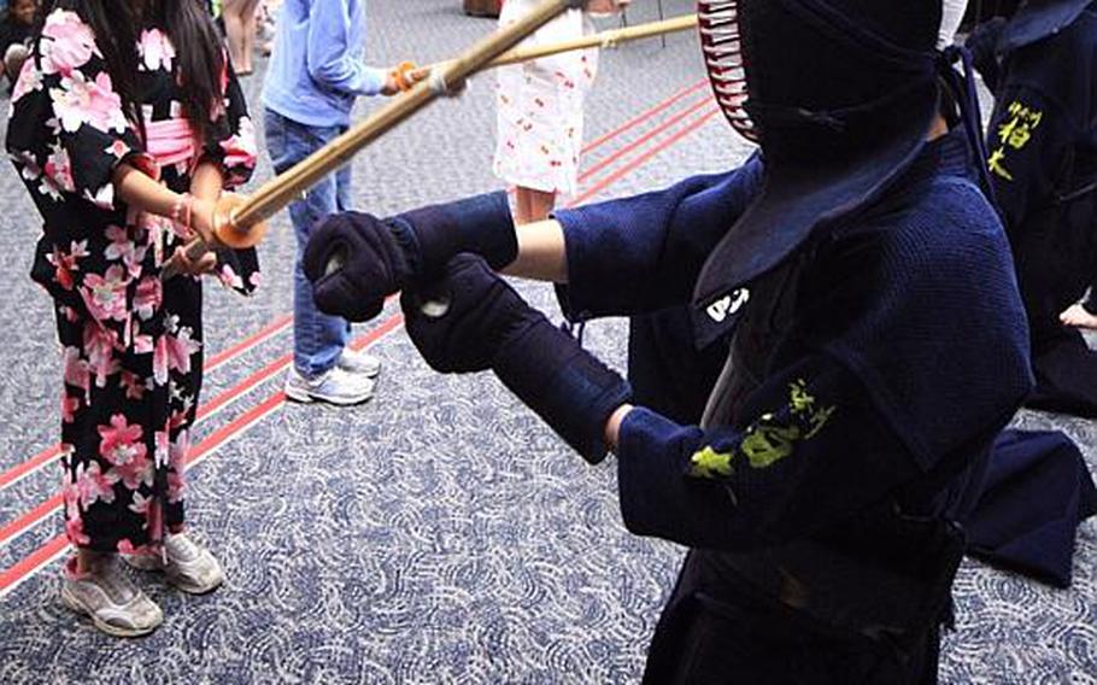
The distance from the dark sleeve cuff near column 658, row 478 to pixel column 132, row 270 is 1.24 meters.
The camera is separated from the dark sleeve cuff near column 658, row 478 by 2.00 meters.
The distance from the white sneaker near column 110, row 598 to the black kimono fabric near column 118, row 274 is 0.65 meters.
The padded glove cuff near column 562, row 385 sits 2.01 meters from the camera.
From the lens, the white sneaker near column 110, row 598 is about 3.11 meters away.
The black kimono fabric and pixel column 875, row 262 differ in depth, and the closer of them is pixel column 875, row 262.
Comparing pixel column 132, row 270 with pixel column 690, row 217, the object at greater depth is pixel column 132, row 270.
